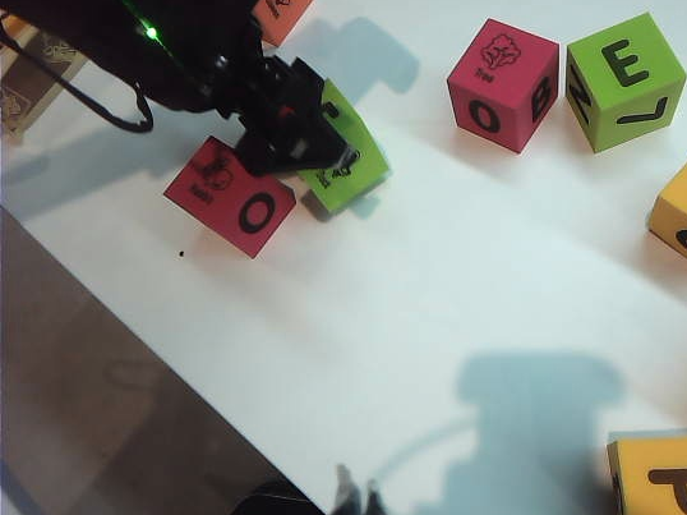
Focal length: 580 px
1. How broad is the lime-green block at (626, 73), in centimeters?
about 6.9 cm
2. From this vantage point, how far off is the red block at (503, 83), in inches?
about 13.8 in
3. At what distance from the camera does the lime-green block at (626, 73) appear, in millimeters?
about 337 mm
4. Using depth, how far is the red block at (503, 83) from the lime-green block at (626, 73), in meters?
about 0.070 m
